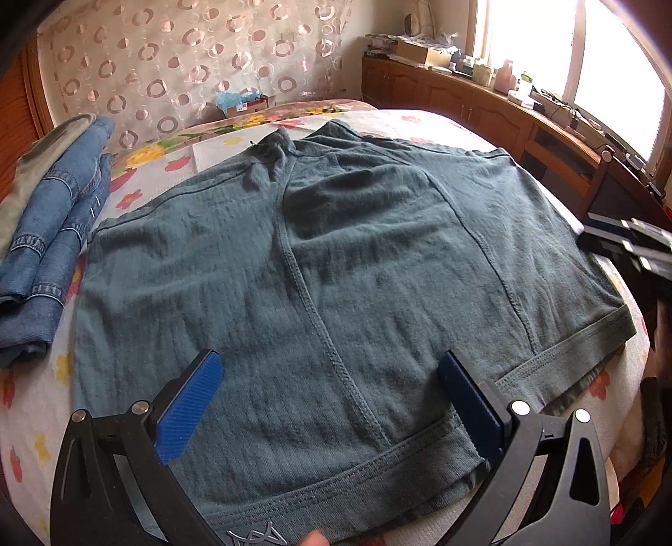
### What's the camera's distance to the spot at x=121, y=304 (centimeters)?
12 cm

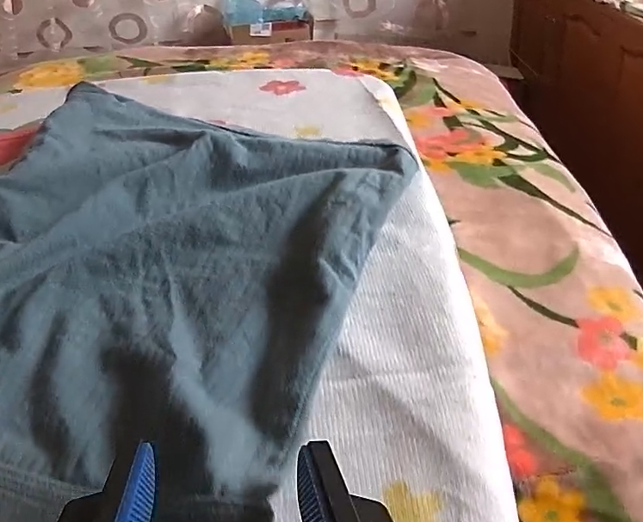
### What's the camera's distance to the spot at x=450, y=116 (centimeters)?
108 cm

